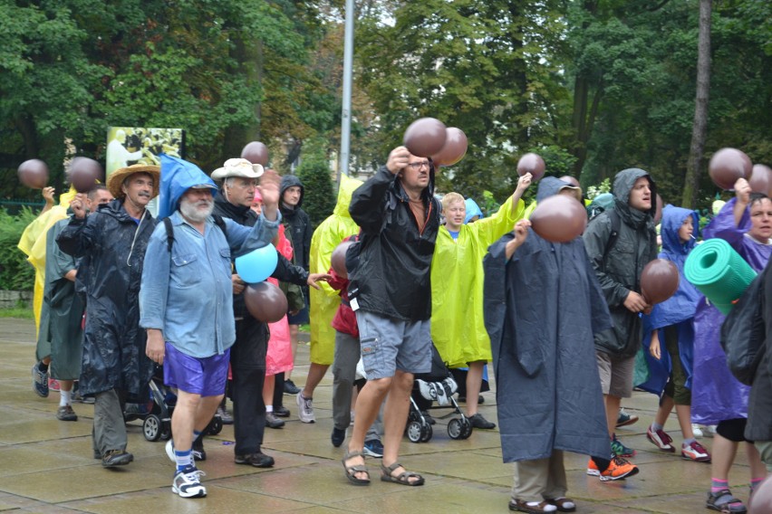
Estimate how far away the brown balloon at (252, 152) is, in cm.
953.1
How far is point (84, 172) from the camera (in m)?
8.60
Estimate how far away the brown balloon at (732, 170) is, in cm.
734.4
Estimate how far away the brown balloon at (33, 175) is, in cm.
1114.8
